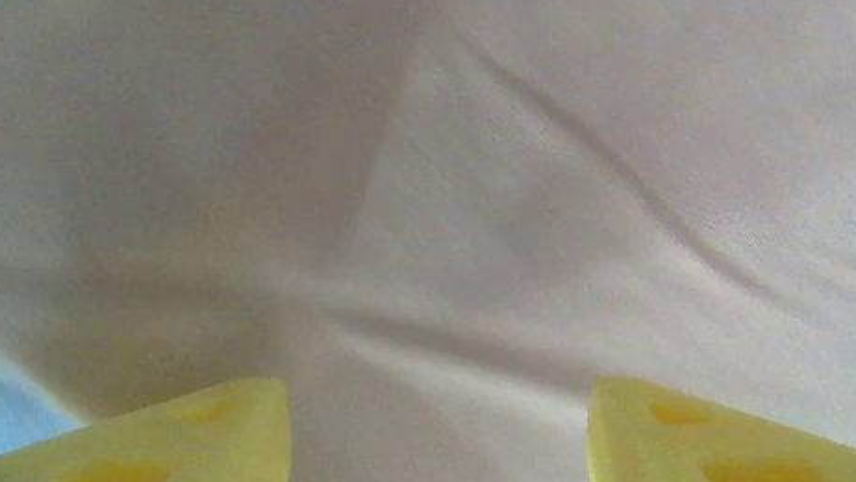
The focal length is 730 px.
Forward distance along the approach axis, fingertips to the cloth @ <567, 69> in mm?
about 28 millimetres

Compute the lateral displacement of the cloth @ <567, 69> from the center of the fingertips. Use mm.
right: 18 millimetres

